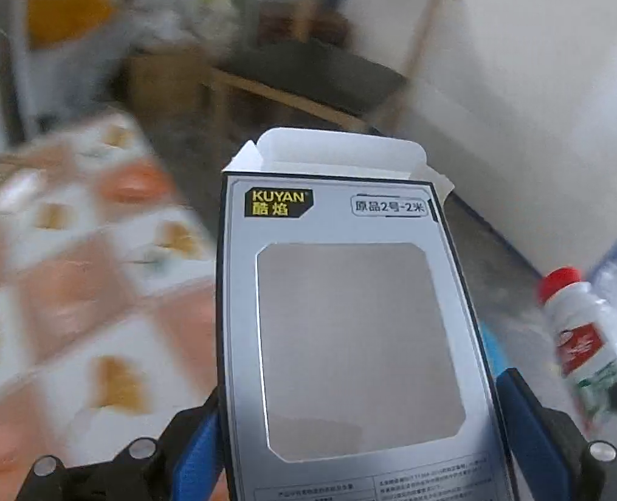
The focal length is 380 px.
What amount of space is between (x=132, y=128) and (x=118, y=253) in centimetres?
20.4

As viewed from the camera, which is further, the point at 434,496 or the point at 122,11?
the point at 122,11

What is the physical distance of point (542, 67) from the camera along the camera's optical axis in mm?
831

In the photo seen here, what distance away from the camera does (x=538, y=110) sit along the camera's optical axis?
0.89 meters

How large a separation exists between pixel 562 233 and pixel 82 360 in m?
1.18

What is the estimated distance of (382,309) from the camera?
107 mm

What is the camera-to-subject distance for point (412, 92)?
1243mm

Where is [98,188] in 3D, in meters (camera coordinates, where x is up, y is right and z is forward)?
(0.064, -0.209, 0.324)

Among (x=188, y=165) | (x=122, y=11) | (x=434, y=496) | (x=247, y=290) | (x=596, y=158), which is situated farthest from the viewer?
(x=122, y=11)

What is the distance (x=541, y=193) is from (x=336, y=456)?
1.15m

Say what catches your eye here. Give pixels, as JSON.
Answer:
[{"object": "grey cardboard cable box", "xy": [361, 388]}, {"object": "tiled table", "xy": [33, 309]}]

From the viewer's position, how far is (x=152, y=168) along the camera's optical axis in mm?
357

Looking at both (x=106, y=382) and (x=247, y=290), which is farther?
(x=106, y=382)

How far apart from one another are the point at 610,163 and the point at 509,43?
1.543 feet

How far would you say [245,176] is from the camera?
12.9 centimetres

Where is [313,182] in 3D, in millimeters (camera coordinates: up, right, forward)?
(24, 1, 131)

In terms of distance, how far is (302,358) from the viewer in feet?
0.32

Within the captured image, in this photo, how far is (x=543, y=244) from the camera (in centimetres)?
101.2
